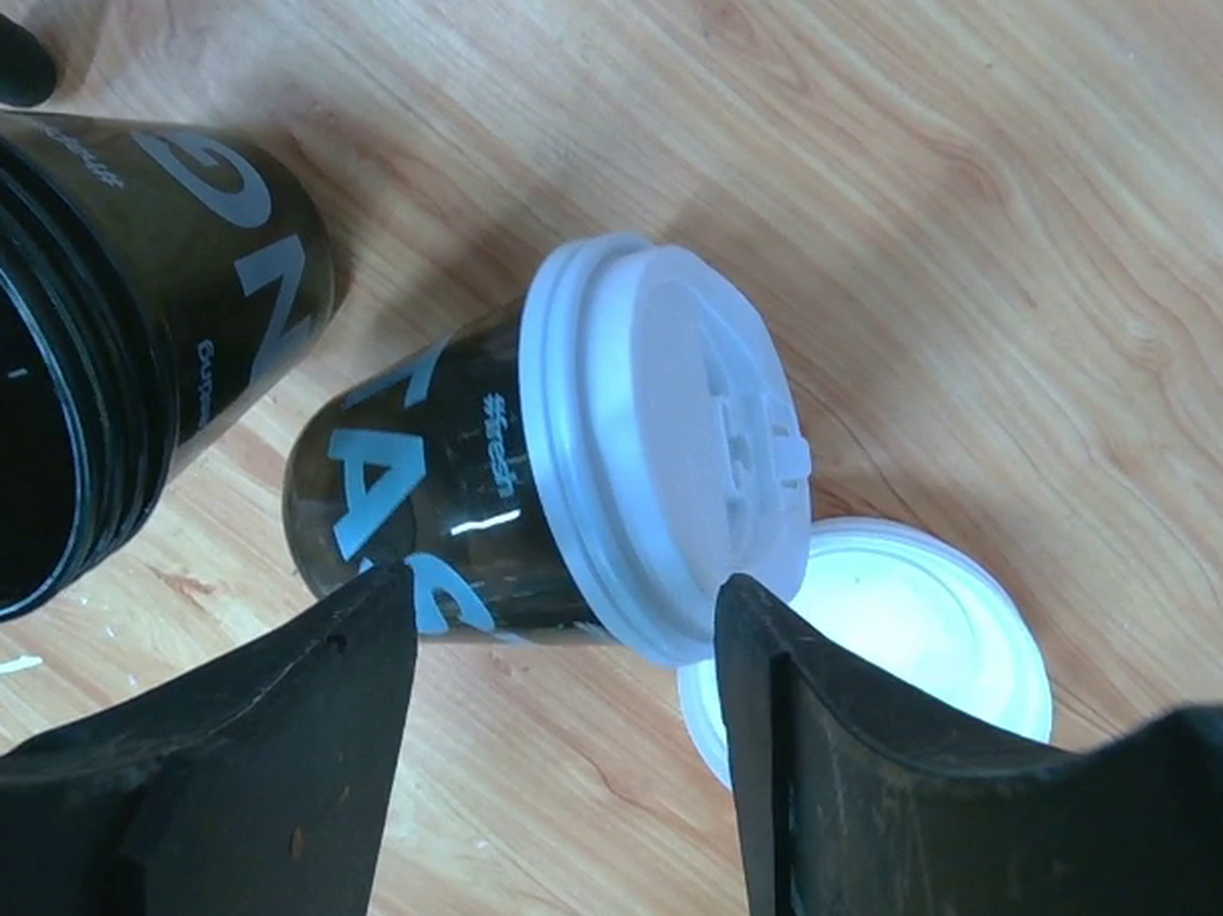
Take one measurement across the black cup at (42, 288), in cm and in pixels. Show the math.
Physical size ≈ 8.3 cm
Endpoints: (42, 116), (42, 602)
Apparent size = 602 - 116 = 486 px
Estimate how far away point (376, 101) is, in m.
0.210
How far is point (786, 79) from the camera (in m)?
0.189
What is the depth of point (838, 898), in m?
0.071
